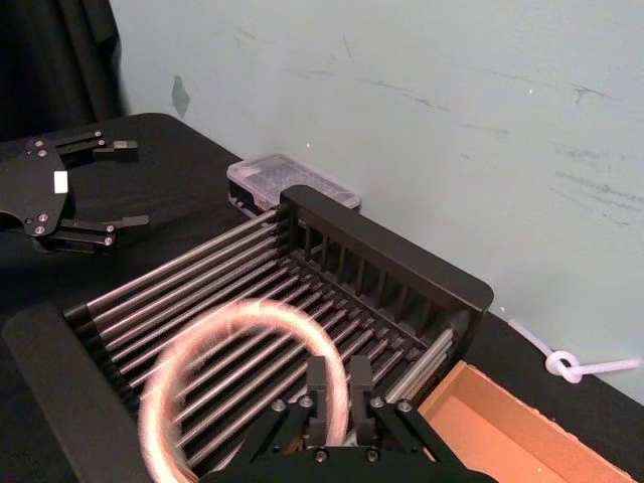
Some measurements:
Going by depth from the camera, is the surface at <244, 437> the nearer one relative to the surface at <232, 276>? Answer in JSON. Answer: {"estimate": true}
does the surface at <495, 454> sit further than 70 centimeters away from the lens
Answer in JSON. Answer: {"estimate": false}
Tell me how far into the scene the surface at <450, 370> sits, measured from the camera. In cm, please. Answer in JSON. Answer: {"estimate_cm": 30.6}
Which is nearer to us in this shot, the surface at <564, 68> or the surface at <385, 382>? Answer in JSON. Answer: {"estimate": "surface at <564, 68>"}
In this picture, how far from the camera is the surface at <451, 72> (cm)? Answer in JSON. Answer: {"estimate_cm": 33.5}
